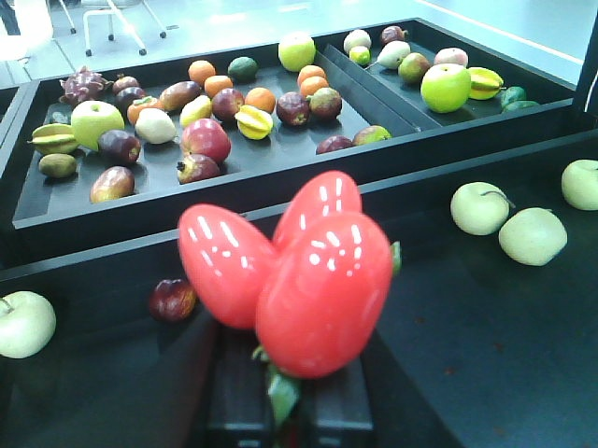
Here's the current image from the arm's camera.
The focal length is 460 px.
In terms of distance from the camera, does pixel 443,324 exceed pixel 547,180?
A) No B) Yes
A

Give me the depth of pixel 378,192.
A) 378mm B) 746mm
B

depth check: pixel 290,215 vs pixel 209,399, which is farther
A) pixel 209,399 B) pixel 290,215
B

Depth-wise, which is further back, pixel 591,263 or pixel 405,108?
A) pixel 591,263 B) pixel 405,108
B

What distance is there between pixel 209,399 and pixel 290,215?
A) 43mm B) 88mm C) 125mm D) 62mm
D

